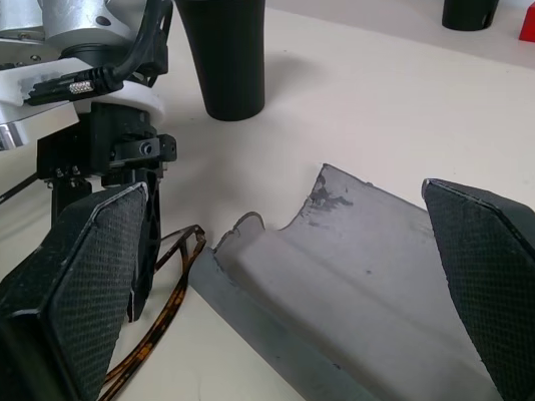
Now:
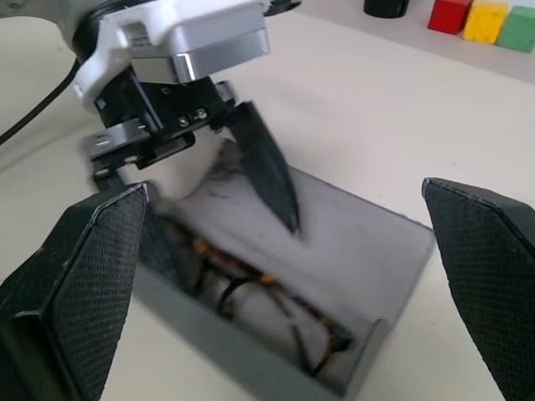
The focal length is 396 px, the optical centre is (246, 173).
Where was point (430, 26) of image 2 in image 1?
[522, 37]
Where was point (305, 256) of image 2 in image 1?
[411, 289]
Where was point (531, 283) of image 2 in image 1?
on the gripper
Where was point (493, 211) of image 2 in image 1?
on the gripper
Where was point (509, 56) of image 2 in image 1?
out of view
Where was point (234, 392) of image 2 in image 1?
out of view
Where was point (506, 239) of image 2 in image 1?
on the gripper
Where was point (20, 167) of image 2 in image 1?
hidden
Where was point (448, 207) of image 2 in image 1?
on the gripper
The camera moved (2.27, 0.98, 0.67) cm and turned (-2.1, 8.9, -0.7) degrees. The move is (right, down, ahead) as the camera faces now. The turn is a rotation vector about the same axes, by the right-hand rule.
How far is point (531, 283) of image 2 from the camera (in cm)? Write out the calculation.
Match in image 1: it moves with the camera, so can't triangulate
Estimated depth ≈ 6.3 cm
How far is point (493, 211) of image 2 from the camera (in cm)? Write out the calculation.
Match in image 1: it moves with the camera, so can't triangulate
Estimated depth ≈ 7.4 cm
